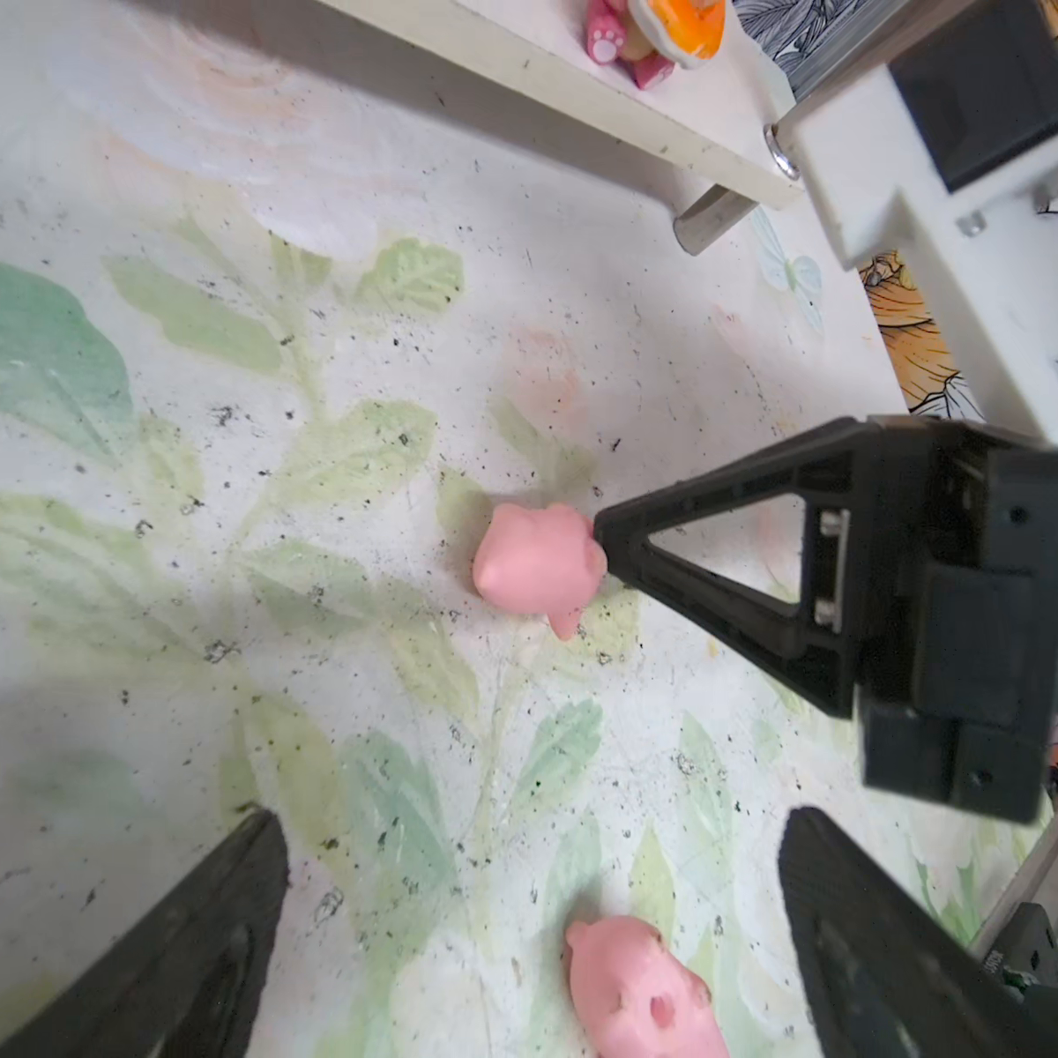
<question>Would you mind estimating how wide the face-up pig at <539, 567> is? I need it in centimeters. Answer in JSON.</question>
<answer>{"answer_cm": 3.9}</answer>
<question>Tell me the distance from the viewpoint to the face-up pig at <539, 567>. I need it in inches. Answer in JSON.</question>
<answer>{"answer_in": 7.0}</answer>
